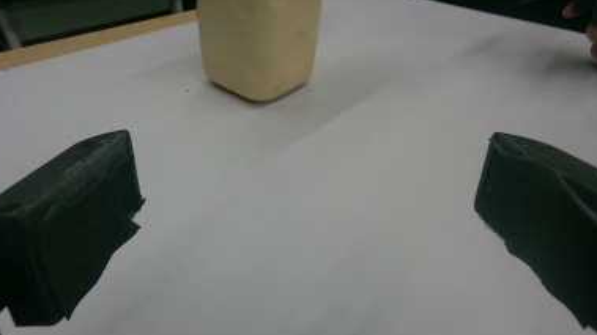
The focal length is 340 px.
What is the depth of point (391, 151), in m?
0.249
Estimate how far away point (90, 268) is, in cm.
6.9
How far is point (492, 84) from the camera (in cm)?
34.9
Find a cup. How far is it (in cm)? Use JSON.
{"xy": [260, 33], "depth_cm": 24.3}
